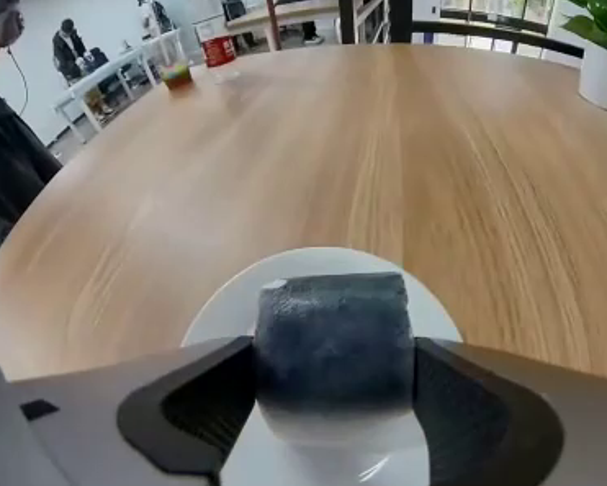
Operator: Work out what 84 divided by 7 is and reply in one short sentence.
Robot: 84 divided by 7 is 12.
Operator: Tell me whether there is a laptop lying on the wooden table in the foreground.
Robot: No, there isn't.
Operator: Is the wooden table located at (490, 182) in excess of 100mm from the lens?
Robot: Yes
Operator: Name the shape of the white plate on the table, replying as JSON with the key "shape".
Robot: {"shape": "round"}
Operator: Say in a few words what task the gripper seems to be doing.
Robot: Picking up or placing a dark object at a plate
